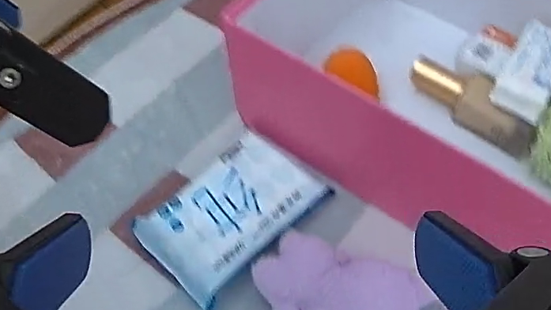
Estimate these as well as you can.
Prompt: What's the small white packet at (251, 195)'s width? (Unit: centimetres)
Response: Around 6.8 centimetres across.

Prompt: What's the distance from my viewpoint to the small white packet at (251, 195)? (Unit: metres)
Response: 0.402 metres.

